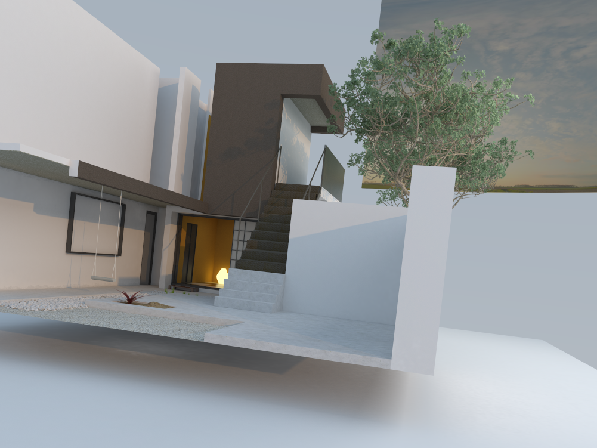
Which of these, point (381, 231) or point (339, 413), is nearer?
point (339, 413)

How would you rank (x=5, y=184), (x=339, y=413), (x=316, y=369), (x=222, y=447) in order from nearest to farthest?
(x=222, y=447) < (x=339, y=413) < (x=316, y=369) < (x=5, y=184)

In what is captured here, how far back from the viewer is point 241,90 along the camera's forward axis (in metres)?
13.4

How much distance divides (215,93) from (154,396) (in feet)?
30.0

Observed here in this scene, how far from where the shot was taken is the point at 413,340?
5923 mm

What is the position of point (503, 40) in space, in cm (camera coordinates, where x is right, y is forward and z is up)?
(858, 2297, 765)

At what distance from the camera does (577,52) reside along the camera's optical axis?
21.2 meters

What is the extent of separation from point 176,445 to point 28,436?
128 centimetres

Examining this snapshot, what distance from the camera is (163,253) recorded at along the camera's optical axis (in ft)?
45.4

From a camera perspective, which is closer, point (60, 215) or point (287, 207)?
point (60, 215)

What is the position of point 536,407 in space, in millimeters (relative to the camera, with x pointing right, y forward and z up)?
(3489, 7507, -2685)

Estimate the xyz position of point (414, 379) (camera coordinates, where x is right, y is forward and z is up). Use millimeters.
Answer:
(1941, 8628, -2604)

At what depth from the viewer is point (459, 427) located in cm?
608

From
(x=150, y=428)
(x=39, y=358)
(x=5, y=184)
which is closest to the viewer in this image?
(x=150, y=428)

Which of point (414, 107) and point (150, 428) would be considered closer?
point (150, 428)

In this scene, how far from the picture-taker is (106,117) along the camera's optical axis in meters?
12.3

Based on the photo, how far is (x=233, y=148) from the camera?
13290 mm

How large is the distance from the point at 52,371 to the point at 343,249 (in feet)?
18.4

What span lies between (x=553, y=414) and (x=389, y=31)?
844 inches

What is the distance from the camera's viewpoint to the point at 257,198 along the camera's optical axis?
1302 centimetres

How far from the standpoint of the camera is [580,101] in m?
20.8

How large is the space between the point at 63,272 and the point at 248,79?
6.34m

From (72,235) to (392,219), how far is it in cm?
674
